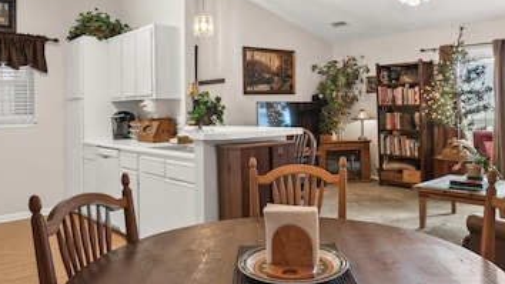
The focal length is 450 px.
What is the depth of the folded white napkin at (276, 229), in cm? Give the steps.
Edge pixels: (291, 205), (291, 269)
Real span ≈ 17.4 cm
Apparent span = 269 - 205 = 64 px
Depth = focal length × real span / apparent span = 450 × 17.4 / 64 = 122.3 cm
